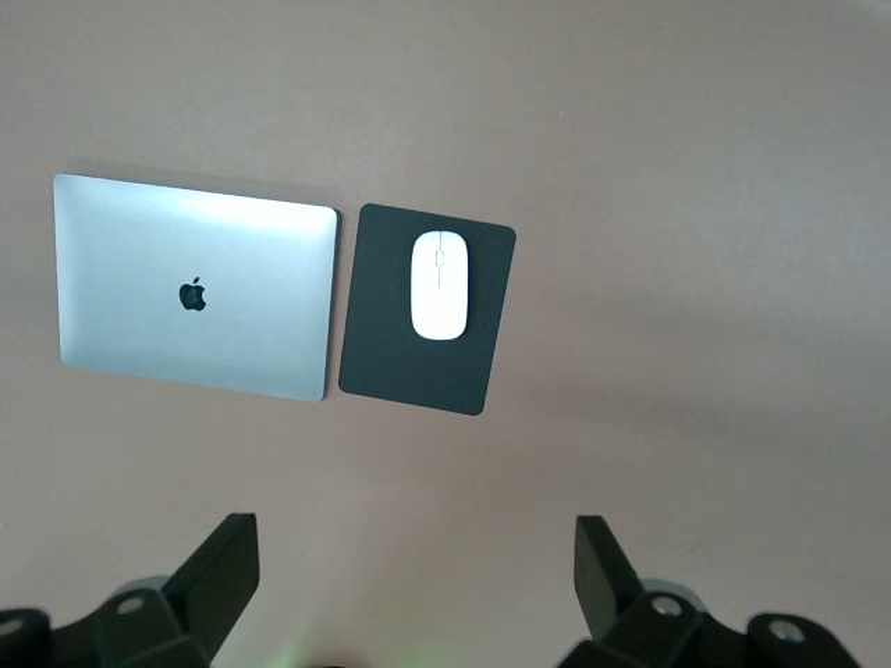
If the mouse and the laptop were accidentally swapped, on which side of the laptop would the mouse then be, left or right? left
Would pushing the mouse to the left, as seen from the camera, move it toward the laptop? yes
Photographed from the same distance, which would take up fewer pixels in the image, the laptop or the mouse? the mouse
